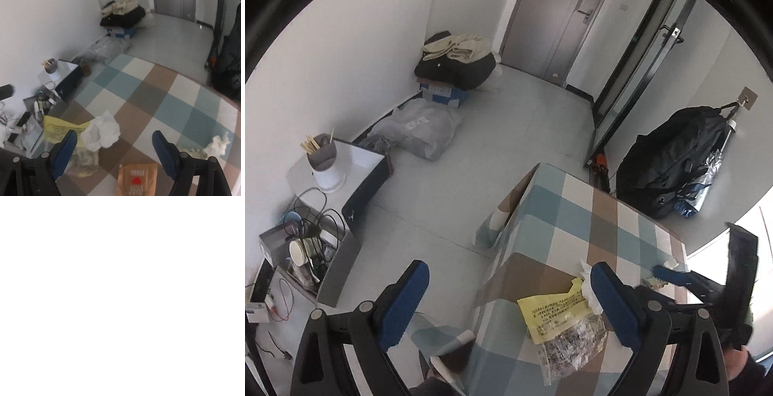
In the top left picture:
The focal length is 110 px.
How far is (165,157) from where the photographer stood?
3.05 inches

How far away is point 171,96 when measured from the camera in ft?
0.70

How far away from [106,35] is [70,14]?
1.784ft

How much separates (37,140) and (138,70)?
0.87 m

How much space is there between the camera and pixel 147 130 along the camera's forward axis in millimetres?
189

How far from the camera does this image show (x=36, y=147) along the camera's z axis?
2.032ft

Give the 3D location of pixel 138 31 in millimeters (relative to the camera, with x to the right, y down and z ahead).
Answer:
(249, -862, 1279)

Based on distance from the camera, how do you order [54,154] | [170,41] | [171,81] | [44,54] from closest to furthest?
[54,154]
[171,81]
[44,54]
[170,41]

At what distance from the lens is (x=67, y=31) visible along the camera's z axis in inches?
31.95

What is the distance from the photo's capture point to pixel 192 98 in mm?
202

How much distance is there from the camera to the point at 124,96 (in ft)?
0.77

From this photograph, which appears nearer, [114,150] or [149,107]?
[114,150]

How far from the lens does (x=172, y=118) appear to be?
19.0cm

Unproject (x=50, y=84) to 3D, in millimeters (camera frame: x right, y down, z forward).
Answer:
(-588, -119, 802)

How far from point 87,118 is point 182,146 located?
19.3 centimetres

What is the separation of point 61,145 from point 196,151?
202 millimetres

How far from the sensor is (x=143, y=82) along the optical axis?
24.5 centimetres

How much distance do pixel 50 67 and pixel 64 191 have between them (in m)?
0.80

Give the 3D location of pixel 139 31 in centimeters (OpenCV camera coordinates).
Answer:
(25.6, -88.9, 129.4)

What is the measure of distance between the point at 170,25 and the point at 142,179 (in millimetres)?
1882

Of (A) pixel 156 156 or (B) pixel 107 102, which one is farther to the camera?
(B) pixel 107 102

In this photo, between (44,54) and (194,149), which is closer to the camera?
(194,149)

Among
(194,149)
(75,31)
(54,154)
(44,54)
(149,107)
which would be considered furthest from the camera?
(75,31)
